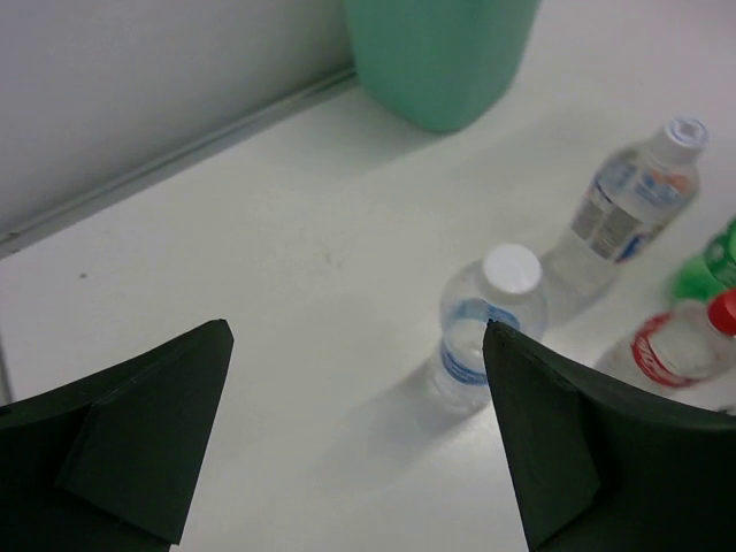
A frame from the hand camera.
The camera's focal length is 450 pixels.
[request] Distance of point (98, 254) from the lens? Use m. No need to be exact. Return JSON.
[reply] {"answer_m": 0.52}
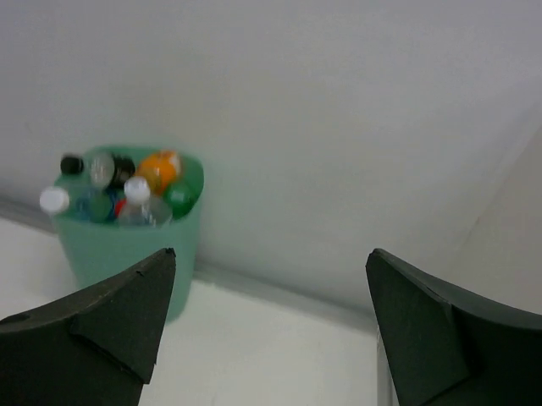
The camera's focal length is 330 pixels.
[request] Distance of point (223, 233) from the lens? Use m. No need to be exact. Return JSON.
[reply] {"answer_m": 0.71}
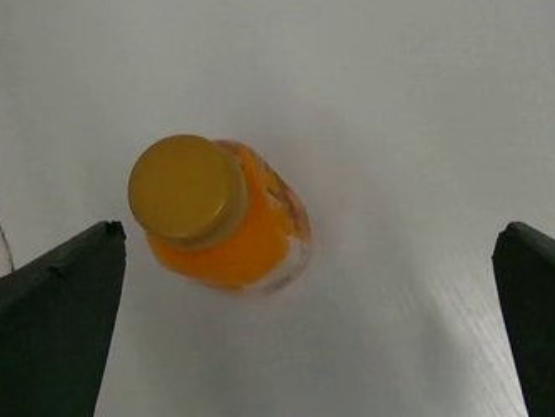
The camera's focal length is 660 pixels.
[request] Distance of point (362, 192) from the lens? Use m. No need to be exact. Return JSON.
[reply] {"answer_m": 0.34}
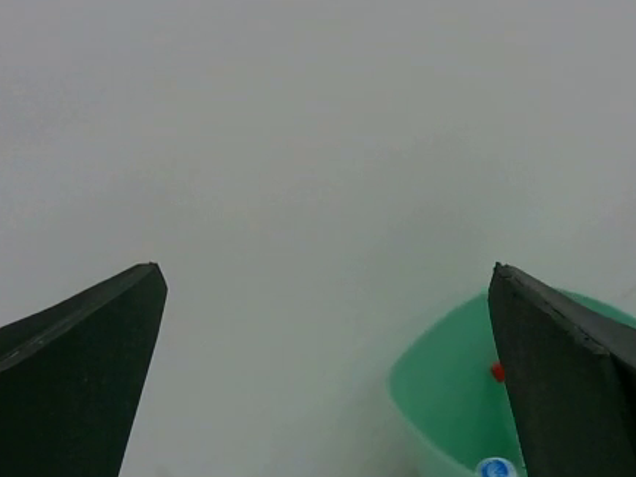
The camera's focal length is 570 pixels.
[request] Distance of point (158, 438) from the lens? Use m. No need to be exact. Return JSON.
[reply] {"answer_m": 0.57}
